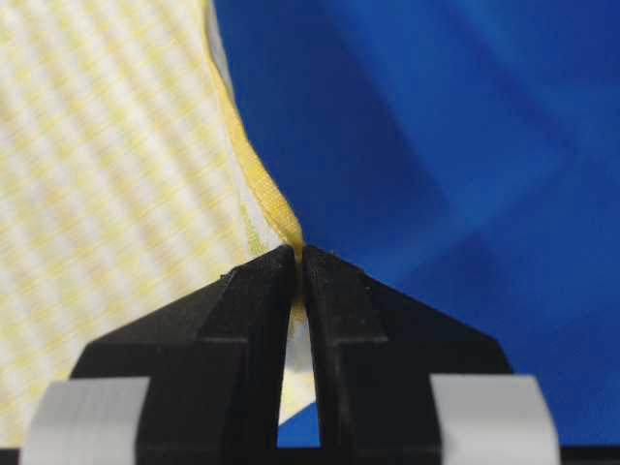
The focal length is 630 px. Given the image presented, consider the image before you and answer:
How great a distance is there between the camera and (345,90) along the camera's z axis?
25.4 centimetres

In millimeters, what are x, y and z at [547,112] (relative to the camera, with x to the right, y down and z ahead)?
(92, -49, 240)

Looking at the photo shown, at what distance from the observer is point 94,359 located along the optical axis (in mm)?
80

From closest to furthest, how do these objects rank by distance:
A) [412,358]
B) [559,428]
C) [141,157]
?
[412,358], [559,428], [141,157]

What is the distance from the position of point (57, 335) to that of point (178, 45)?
12.9 centimetres

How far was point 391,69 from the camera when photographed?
0.254 meters

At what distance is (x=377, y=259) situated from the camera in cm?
23.5

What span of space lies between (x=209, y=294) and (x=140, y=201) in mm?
151

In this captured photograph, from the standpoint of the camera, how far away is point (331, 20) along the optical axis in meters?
0.263

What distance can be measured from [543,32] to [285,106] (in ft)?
0.349

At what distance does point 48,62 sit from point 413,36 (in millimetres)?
155

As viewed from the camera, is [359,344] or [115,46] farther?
[115,46]

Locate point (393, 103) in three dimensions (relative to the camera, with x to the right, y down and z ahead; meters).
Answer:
(0.035, -0.055, 0.250)

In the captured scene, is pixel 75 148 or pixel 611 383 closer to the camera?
pixel 611 383

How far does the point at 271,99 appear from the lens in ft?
0.848

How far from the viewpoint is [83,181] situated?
0.256 m

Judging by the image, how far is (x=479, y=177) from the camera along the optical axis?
0.238 m

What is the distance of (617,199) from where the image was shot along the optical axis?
0.750 feet

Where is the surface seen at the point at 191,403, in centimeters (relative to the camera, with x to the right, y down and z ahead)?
(-1.3, 1.8, 7.2)

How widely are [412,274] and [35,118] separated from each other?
169mm

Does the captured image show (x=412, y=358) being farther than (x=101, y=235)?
No

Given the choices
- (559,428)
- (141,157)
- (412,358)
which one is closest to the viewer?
(412,358)

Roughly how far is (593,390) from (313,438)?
0.316 feet
